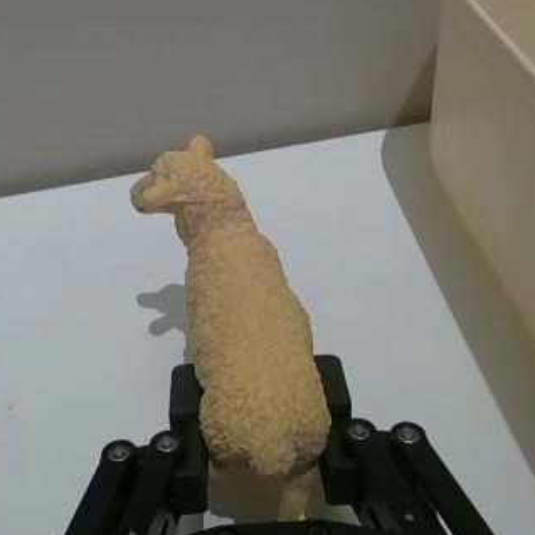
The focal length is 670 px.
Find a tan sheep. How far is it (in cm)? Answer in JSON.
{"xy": [251, 342], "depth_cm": 15.7}
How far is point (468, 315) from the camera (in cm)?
20.5
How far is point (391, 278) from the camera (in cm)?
21.6
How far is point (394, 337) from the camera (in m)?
0.200
